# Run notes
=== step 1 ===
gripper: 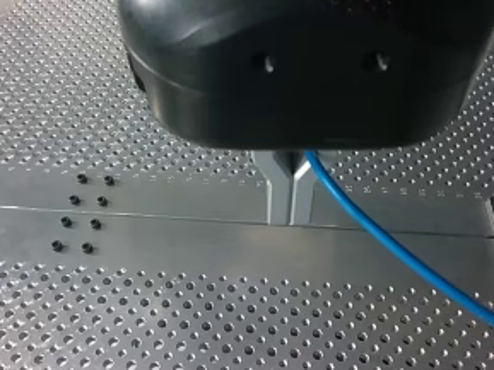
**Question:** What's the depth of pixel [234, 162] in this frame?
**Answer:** 598 millimeters.

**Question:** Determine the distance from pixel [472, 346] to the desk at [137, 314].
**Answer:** 302 millimeters.

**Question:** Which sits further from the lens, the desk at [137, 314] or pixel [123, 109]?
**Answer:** Pixel [123, 109].

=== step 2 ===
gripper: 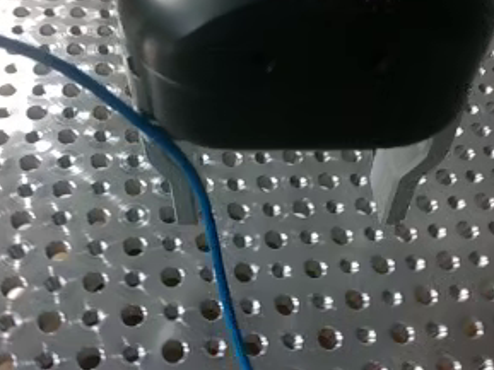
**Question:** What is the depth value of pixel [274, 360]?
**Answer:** 184 millimeters.

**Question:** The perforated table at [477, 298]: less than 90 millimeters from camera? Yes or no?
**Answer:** No.

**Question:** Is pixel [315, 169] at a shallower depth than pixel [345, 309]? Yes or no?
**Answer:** No.

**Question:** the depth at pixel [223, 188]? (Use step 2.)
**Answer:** 224 millimeters.

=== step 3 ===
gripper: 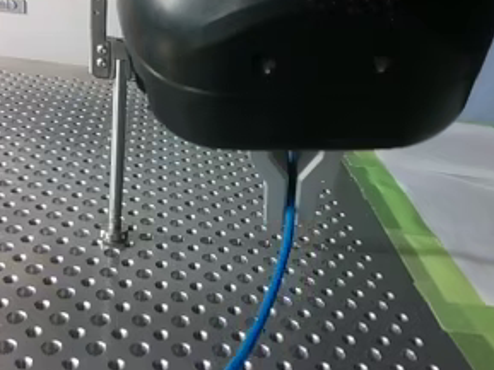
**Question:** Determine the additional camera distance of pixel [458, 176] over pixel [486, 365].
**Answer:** 279 millimeters.

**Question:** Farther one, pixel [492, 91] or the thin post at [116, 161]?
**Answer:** Pixel [492, 91].

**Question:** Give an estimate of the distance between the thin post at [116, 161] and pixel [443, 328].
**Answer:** 215 millimeters.

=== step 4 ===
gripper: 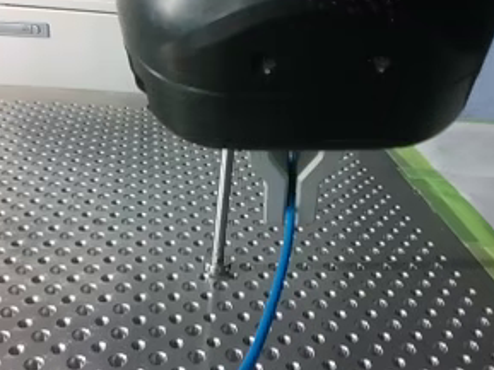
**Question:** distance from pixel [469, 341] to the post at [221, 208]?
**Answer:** 167 millimeters.

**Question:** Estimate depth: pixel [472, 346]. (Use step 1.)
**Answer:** 460 millimeters.

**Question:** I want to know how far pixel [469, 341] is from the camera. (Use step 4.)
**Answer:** 306 millimeters.

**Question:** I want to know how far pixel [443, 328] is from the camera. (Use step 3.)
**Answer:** 302 millimeters.

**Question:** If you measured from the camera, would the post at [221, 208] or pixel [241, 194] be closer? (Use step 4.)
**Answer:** The post at [221, 208].

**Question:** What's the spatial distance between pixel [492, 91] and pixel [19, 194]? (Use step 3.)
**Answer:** 805 millimeters.

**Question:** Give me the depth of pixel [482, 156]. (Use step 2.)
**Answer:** 251 millimeters.

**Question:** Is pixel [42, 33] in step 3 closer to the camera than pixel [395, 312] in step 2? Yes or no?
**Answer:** No.

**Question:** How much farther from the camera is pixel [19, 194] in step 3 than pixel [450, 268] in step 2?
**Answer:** 143 millimeters.

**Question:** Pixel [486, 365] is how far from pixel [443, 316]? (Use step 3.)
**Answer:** 40 millimeters.

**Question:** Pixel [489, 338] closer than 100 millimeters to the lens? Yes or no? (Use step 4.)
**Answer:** No.

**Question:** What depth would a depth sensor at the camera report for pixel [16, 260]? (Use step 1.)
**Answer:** 511 millimeters.

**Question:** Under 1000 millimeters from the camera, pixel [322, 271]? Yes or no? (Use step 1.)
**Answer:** Yes.

